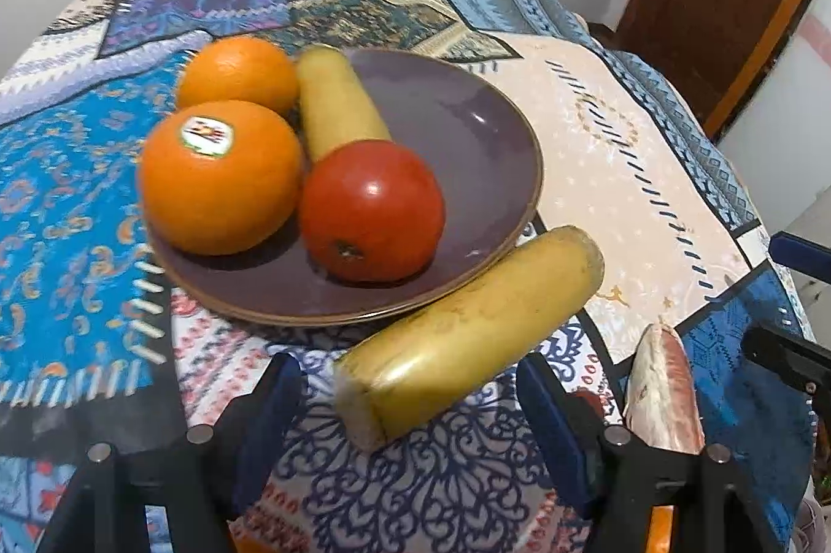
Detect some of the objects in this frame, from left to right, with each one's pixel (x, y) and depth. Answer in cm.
- orange fruit: [220, 177], 10.5 cm
- orange fruit: [256, 70], 14.2 cm
- yellow cylindrical vegetable: [336, 110], 15.3 cm
- red tomato: [370, 210], 11.1 cm
- yellow cylindrical vegetable: [401, 377], 10.6 cm
- purple plate: [485, 157], 17.3 cm
- peeled white-red food piece: [661, 409], 11.6 cm

